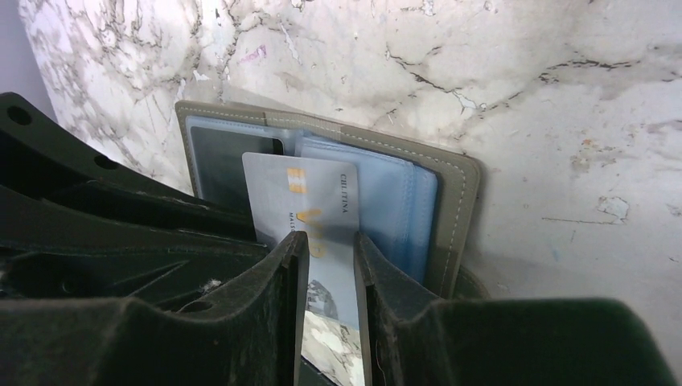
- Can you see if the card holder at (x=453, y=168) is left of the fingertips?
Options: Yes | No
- No
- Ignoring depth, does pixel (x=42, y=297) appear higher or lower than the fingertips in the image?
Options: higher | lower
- lower
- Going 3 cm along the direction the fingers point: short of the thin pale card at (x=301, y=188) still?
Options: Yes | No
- No
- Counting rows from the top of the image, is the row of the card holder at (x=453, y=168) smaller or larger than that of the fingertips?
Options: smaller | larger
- smaller
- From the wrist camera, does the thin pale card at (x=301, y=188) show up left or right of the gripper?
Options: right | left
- left
